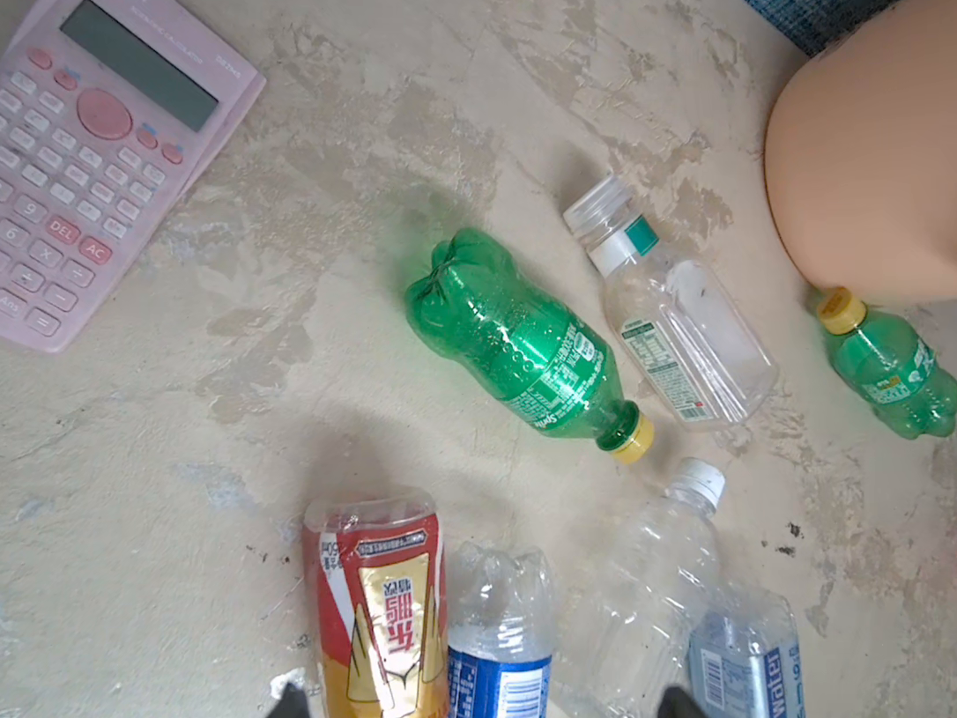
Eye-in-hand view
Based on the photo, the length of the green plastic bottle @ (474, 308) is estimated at 6 inches.
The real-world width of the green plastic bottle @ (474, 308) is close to 2 inches.
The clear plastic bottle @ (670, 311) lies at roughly 14 inches from the camera.
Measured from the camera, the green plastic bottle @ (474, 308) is 12 inches away.
